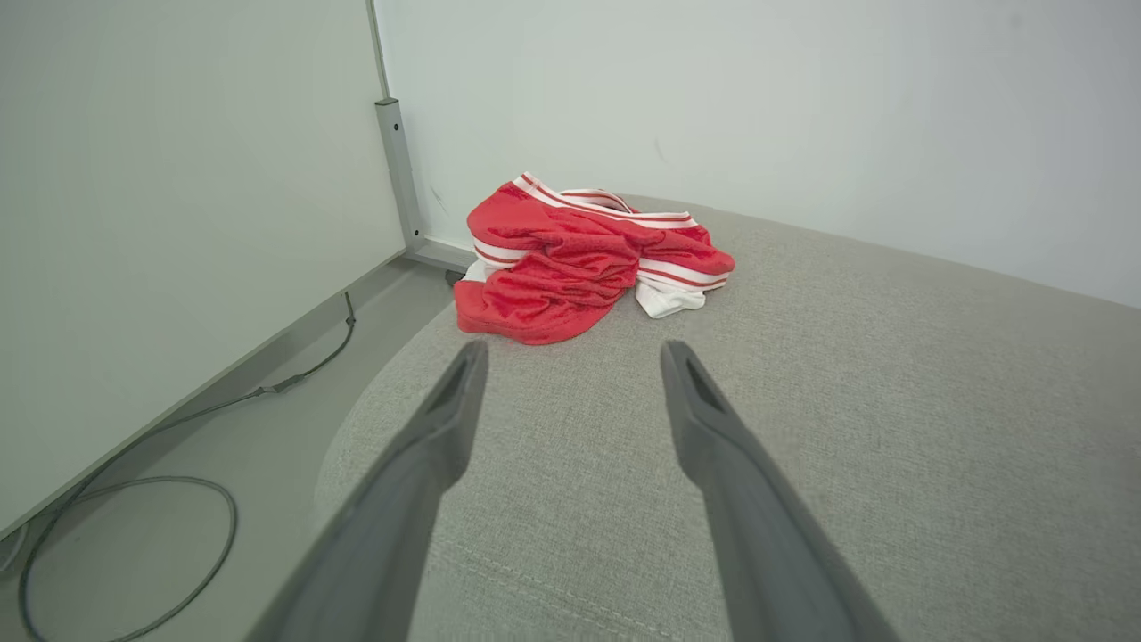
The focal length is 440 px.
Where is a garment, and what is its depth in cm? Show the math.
Position in the image: (572, 248)
Opposite edges: (475, 248), (703, 292)
Size in pixels = √((703 - 475)² + (292 - 248)²) = 232 px
Physical size ≈ 18.8 cm
Distance = focal length · physical size / size in pixels = 440 · 18.8 / 232 = 35.7 cm
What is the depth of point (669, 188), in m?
0.720
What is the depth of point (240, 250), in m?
0.647
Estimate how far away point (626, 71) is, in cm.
64.9
